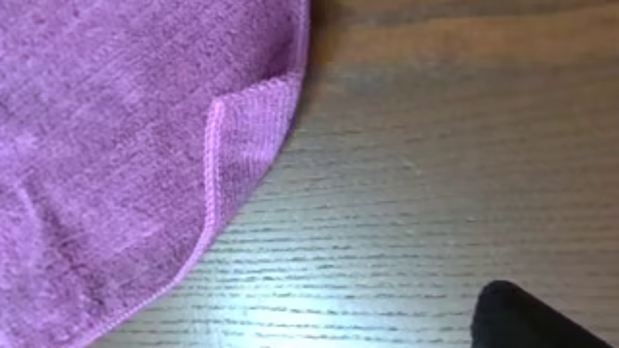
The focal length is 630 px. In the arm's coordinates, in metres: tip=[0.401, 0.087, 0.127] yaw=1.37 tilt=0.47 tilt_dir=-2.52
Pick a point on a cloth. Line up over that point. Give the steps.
Cloth: at (12, 122)
Where the gripper would land: (366, 155)
Offset right in the image ≈ -0.150 m
Offset up in the image ≈ 0.003 m
Image right, in the arm's axes = (cos(yaw), sin(yaw)) = (cos(1.37), sin(1.37)) = (0.199, 0.980)
Image up, in the arm's axes = (-sin(yaw), cos(yaw)) = (-0.980, 0.199)
Move = offset right · image right + offset up · image up = -0.150 · (0.199, 0.980) + 0.003 · (-0.980, 0.199) = (-0.033, -0.146) m
Target = tip + move = (0.401, 0.087) + (-0.033, -0.146) = (0.368, -0.059) m
Length of the move = √((-0.033)² + (-0.146)²) = 0.150 m
Already lined up (within 0.02 m)? 0.150 ≥ 0.02, so no
